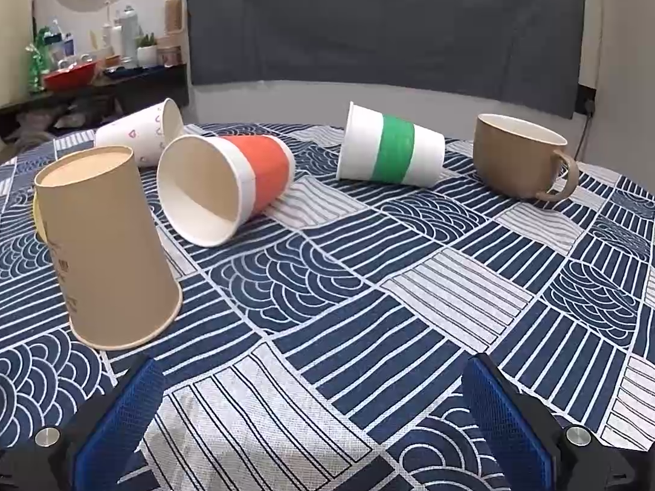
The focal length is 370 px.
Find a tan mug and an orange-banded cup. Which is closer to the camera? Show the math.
Tan mug: pixel (518, 156), depth ≈ 29.7 cm
Orange-banded cup: pixel (212, 180), depth ≈ 24.5 cm
Depths: 24.5 < 29.7
Closer: orange-banded cup
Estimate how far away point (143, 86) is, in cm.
84.7
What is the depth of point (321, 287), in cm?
21.6
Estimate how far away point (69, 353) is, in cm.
16.2
